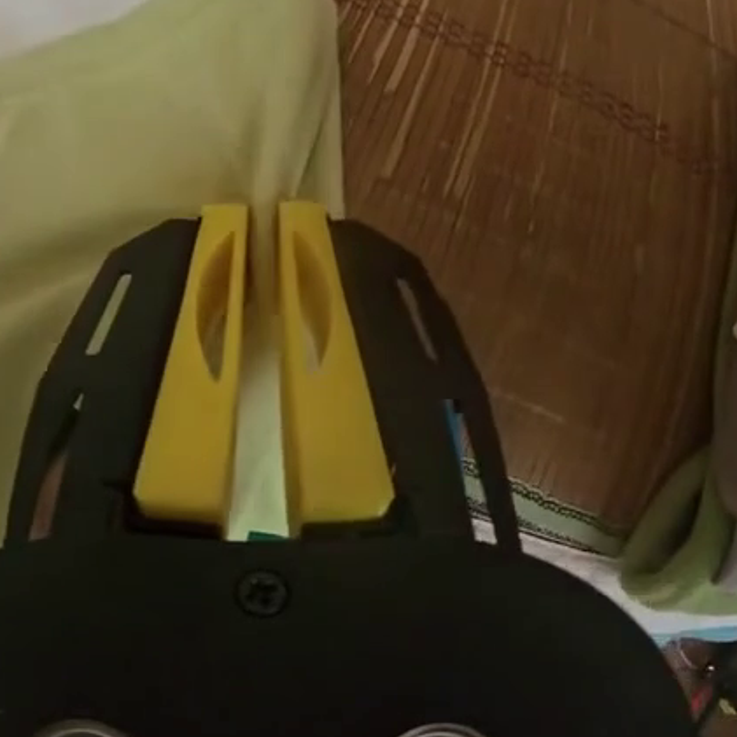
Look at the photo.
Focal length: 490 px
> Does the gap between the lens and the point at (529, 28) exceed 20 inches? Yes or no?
no
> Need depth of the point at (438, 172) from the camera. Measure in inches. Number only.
8.9
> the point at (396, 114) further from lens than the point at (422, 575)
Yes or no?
yes
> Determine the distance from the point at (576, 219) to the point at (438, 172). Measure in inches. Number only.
3.1
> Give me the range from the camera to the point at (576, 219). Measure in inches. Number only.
9.3
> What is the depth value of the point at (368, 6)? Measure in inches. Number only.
8.7
